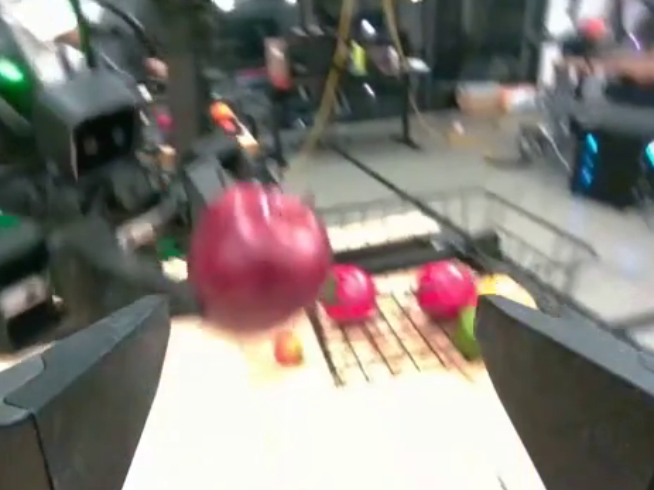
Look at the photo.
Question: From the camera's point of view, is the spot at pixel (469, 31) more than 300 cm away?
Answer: yep

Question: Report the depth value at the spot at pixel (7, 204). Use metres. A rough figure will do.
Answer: 0.27

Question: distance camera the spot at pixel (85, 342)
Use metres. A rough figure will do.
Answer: 0.08

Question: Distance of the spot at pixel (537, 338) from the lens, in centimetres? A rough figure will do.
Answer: 9

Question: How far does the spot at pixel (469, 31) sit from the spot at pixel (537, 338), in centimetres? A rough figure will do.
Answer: 541

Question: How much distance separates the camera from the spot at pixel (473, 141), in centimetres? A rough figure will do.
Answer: 443

